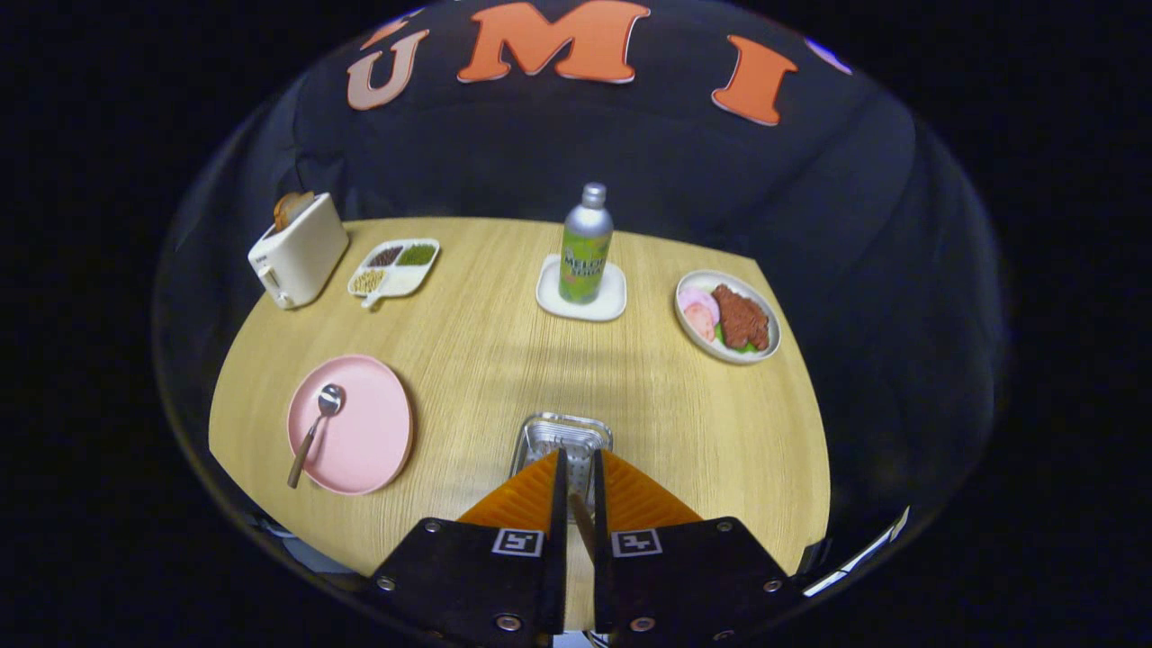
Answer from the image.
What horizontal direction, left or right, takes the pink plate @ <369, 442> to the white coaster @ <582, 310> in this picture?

Right.

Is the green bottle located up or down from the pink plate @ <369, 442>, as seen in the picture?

Up.

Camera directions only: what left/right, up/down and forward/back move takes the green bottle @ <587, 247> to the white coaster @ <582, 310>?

0.5 centimeters left, 7.9 centimeters down and 8.7 centimeters forward.

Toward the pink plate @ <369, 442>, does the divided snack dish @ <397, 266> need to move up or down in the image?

Down.

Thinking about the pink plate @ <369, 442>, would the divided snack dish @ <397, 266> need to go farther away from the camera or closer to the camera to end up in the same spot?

Closer.

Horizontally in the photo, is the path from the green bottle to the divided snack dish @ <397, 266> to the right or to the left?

Left.

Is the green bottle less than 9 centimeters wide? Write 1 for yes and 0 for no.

1

